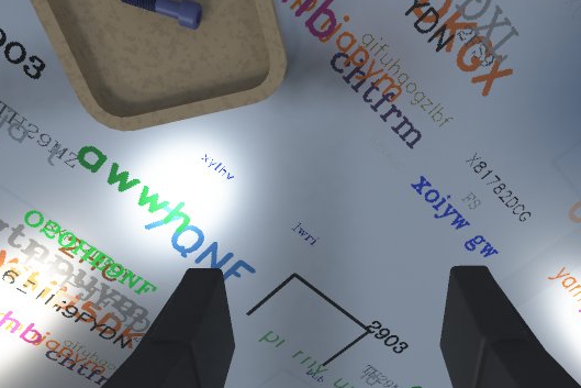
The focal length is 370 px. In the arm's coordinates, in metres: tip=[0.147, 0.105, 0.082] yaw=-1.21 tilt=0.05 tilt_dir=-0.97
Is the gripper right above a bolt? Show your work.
Bolt: pixel (164, 6)
Spot straight below the gripper: (322, 134)
Gap right in the image ≈ -0.071 m
Gap up in the image ≈ 0.069 m
Image right, in the arm's axes = (cos(yaw), sin(yaw)) = (cos(-1.21), sin(-1.21)) = (0.353, -0.936)
Image up, in the arm's axes = (-sin(yaw), cos(yaw)) = (0.936, 0.353)
Move = gap right * image right + gap up * image up = -0.071 * (0.353, -0.936) + 0.069 * (0.936, 0.353) = (0.040, 0.091) m
Target = tip + move = (0.147, 0.105) + (0.040, 0.091) = (0.187, 0.196) m
Distance to move = sqrt(0.040^2 + 0.091^2) = 0.099 m
Lined up (within 0.02 m)? 0.099 >= 0.02, so no
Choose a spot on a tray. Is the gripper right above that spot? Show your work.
Tray: pixel (142, 45)
Spot straight below the gripper: (322, 134)
Gap right in the image ≈ -0.090 m
Gap up in the image ≈ 0.051 m
Image right, in the arm's axes = (cos(yaw), sin(yaw)) = (cos(-1.21), sin(-1.21)) = (0.353, -0.936)
Image up, in the arm's axes = (-sin(yaw), cos(yaw)) = (0.936, 0.353)
Move = gap right * image right + gap up * image up = -0.090 * (0.353, -0.936) + 0.051 * (0.936, 0.353) = (0.016, 0.102) m
Target = tip + move = (0.147, 0.105) + (0.016, 0.102) = (0.163, 0.207) m
Distance to move = sqrt(0.016^2 + 0.102^2) = 0.103 m
Lined up (within 0.02 m)? 0.103 >= 0.02, so no
